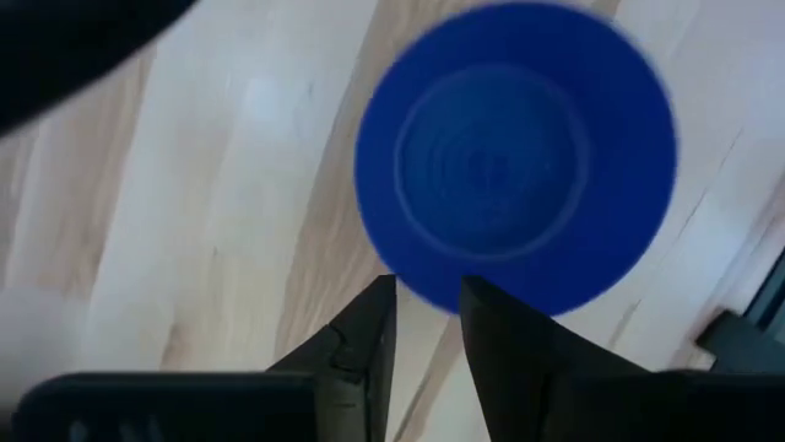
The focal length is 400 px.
> Tell me how much farther the gripper must advance to line up with the blue bowl @ (516,157). Measure in cm. Number only.
10.1
> Shift needed to aim at the blue bowl @ (516,157), excluding any forward motion (cm)? Number only. Count right and down as positive.
5.0, -1.9
